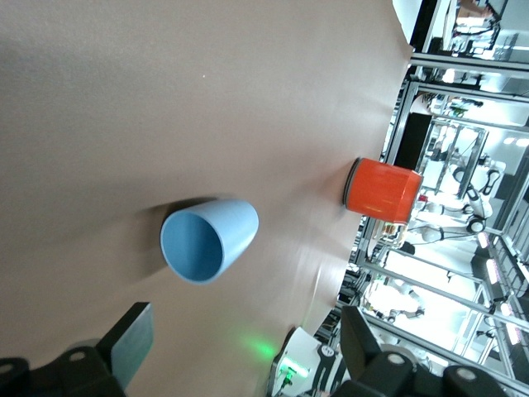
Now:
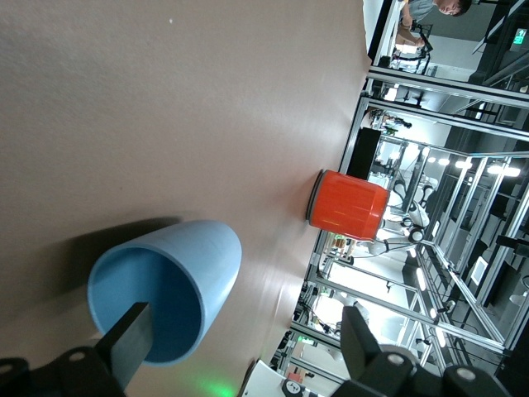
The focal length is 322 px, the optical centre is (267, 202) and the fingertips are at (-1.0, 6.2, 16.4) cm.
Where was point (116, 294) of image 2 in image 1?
[177, 242]
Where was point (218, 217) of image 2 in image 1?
[247, 199]
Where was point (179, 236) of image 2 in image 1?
[214, 208]
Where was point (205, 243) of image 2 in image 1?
[230, 214]
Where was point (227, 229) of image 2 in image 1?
[248, 205]
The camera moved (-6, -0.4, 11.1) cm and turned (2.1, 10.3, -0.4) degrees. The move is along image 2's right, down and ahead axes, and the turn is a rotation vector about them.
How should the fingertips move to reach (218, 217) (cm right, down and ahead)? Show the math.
Match in image 1: (247, 199)
Lens distortion: small
Corrected for the turn = (247, 199) rotated by (-2.1, -10.3, 0.4) degrees = (188, 211)
Parallax in x = 188 - 218 = -30 px
Pixels from centre = 188 - 267 = -79 px
Depth = (focal length * move right - pixels from centre * move ahead) / parallax = (322 * (-6) - (-79) * 11.1) / (-30) = (-1932 - (-876.9)) / (-30) = -1055.1 / (-30) = 35.2 cm
Right of the camera = (x - centre x) * depth / focal length = (218 - 267) * 35.2 / 322 = -5.4 cm
Down from the camera = (y - centre y) * depth / focal length = (217 - 202) * 35.2 / 322 = 1.6 cm
From the fingertips = (right, down, depth) - fingertips = (-5.4, 1.6, 35.2) - (-1.0, 6.2, 16.4) = (-4.4, -4.6, 18.8) cm
Between the fingers? no
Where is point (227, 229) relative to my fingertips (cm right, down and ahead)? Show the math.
Match in image 1: (248, 205)
Lens distortion: small
Corrected for the turn = (248, 205) rotated by (-2.1, -10.3, 0.4) degrees = (189, 217)
Parallax in x = 189 - 227 = -38 px
Pixels from centre = 189 - 267 = -78 px
Depth = (focal length * move right - pixels from centre * move ahead) / parallax = (322 * (-6) - (-78) * 11.1) / (-38) = (-1932 - (-865.8)) / (-38) = -1066.2 / (-38) = 28.1 cm
Right of the camera = (x - centre x) * depth / focal length = (227 - 267) * 28.1 / 322 = -3.5 cm
Down from the camera = (y - centre y) * depth / focal length = (229 - 202) * 28.1 / 322 = 2.4 cm
From the fingertips = (right, down, depth) - fingertips = (-3.5, 2.4, 28.1) - (-1.0, 6.2, 16.4) = (-2.5, -3.8, 11.7) cm
Between the fingers? no
